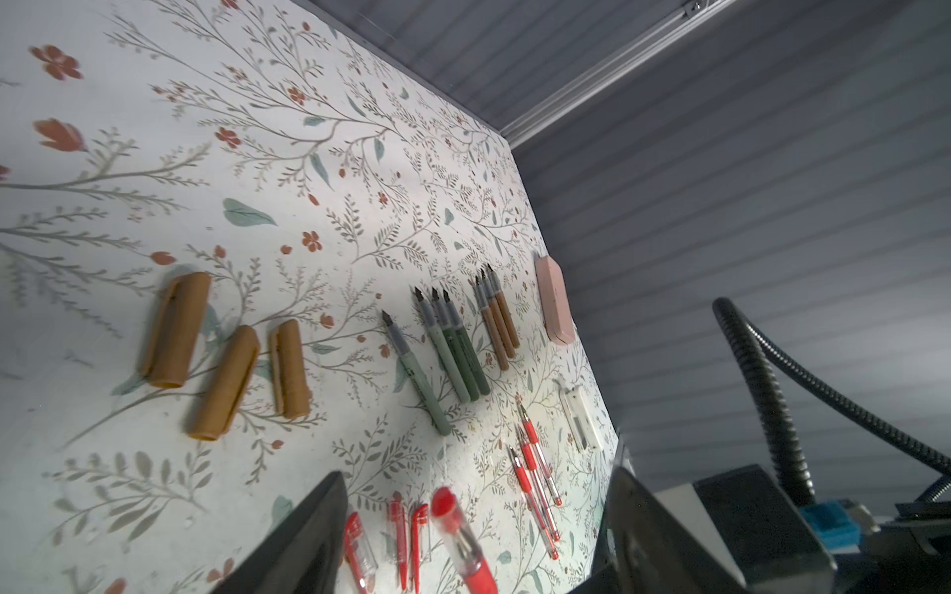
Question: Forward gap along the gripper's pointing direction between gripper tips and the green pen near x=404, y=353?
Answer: About 17.7 cm, forward only.

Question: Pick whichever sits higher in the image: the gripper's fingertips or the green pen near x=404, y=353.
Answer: The green pen near x=404, y=353 is higher in the image.

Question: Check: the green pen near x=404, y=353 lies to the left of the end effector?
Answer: yes

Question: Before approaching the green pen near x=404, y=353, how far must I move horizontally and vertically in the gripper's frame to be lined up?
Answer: Go 6.2 cm left and 8.5 cm down.

